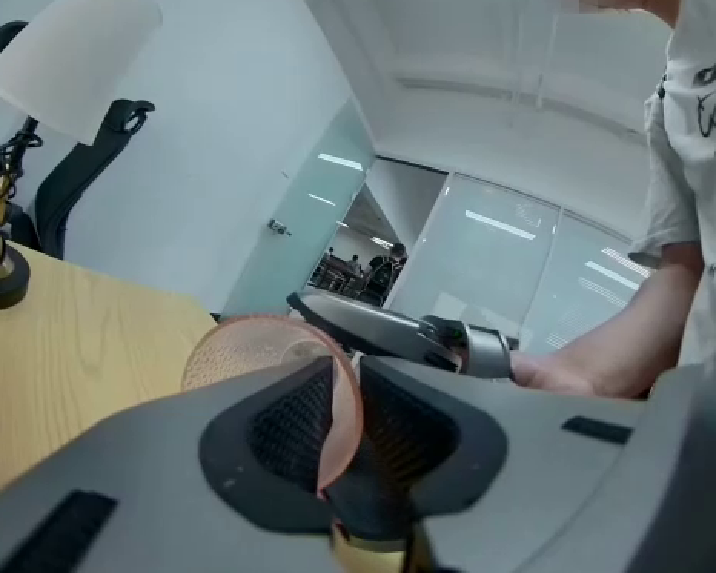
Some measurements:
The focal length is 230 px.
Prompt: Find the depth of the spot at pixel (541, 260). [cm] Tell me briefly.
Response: The spot at pixel (541, 260) sits about 172 centimeters away.

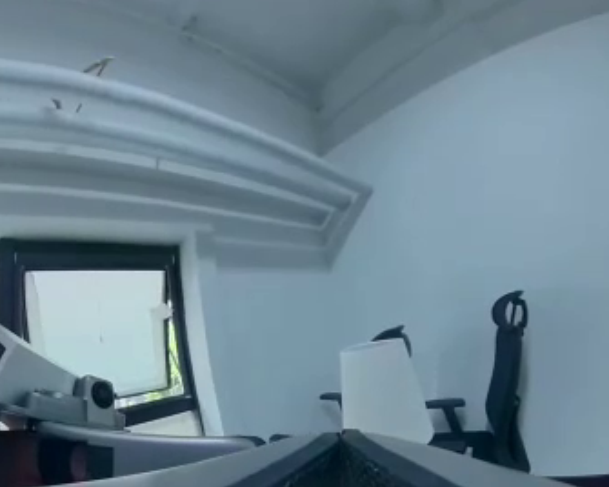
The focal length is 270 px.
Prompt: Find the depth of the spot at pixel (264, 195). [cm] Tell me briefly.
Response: The spot at pixel (264, 195) sits about 178 centimeters away.

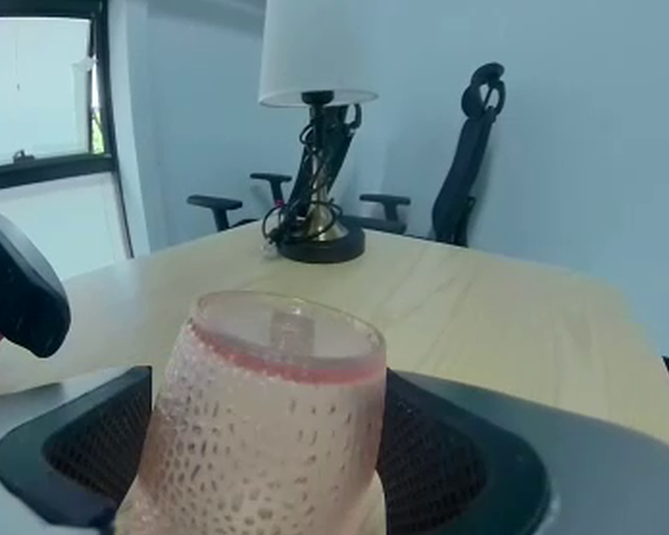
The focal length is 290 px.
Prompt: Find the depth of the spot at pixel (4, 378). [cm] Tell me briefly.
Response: The spot at pixel (4, 378) sits about 13 centimeters away.

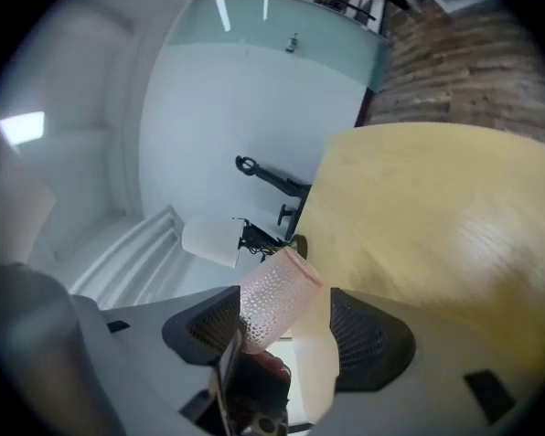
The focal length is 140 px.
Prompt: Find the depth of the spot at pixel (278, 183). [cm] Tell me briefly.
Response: The spot at pixel (278, 183) sits about 102 centimeters away.

